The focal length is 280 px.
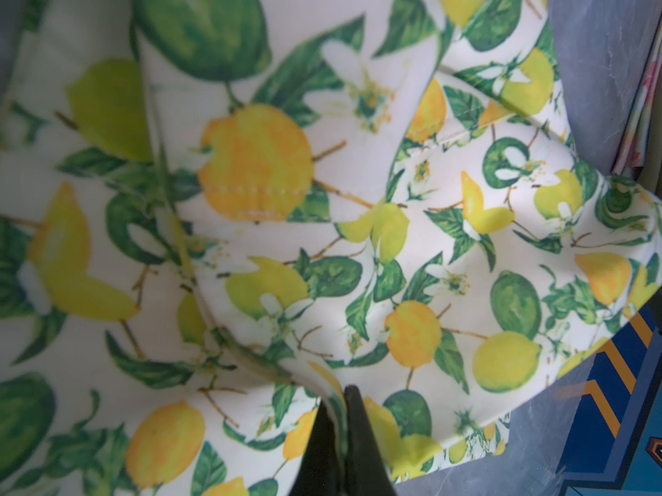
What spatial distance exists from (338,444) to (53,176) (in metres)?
0.087

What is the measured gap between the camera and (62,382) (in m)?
0.078

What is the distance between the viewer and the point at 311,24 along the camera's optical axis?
55mm

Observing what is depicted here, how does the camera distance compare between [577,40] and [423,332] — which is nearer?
[423,332]

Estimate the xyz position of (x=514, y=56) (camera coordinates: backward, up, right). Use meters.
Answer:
(-0.108, 0.073, 0.074)

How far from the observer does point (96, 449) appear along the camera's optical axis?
0.084 metres

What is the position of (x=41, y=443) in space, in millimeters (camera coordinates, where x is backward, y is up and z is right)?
(-78, -49, -77)

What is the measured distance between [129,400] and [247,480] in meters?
0.056

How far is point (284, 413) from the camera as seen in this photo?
4.46 inches

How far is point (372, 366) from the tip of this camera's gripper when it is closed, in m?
0.031

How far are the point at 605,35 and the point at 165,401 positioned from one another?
35.6 cm

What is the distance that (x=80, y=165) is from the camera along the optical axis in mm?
66

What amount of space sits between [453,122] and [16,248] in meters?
0.140

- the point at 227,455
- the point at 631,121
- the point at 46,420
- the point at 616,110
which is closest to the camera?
the point at 46,420

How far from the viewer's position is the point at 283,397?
0.366 feet

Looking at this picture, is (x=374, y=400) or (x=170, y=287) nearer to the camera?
(x=170, y=287)

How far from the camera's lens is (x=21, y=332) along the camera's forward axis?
7.1cm

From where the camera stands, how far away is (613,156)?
28.2 centimetres

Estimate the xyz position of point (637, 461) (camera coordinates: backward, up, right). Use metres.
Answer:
(-0.465, -0.344, 0.531)

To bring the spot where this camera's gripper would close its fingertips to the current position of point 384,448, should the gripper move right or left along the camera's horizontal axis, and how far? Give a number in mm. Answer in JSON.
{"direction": "right", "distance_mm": 19}

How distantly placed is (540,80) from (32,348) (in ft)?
0.657

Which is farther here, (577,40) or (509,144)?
(577,40)

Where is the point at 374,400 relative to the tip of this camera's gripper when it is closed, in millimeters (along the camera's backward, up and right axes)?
(-22, -11, 15)

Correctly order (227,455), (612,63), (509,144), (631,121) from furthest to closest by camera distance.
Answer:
(631,121), (612,63), (509,144), (227,455)

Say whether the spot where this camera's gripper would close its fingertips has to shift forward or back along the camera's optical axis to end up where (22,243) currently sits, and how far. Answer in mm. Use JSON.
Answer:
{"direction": "back", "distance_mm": 29}

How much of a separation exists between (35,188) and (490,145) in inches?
6.07

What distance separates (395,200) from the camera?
118mm
